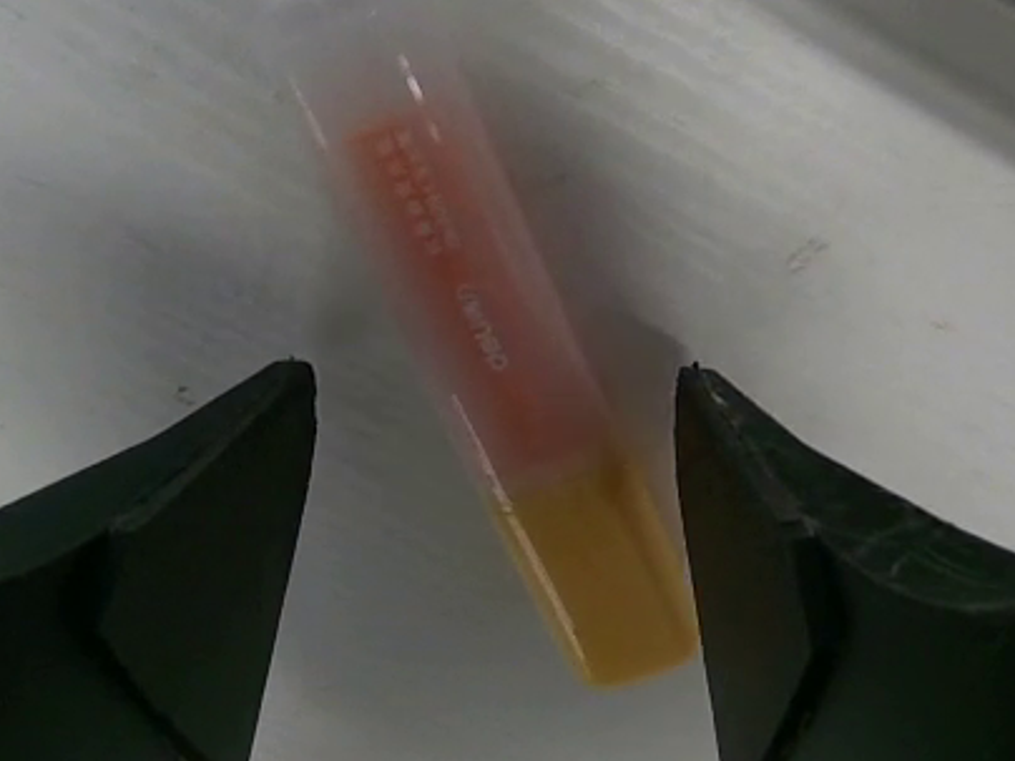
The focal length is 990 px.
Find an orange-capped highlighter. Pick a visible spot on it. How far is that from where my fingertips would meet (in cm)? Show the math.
Where the fingertips would meet: pixel (488, 384), depth ≈ 14.9 cm
Orange-capped highlighter: pixel (388, 106), depth ≈ 13.8 cm
Ahead = object depth − fingertip depth = 13.8 − 14.9 = -1.1 cm
Right of the fingertips ≈ -1.4 cm
Down from the fingertips ≈ -4.0 cm
Distance = √(ahead² + right² + down²) = √((-1.1)² + (-1.4)² + (-4.0)²) = 4.4 cm
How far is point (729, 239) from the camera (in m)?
0.147
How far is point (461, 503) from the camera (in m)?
0.166
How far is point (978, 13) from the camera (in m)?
0.133
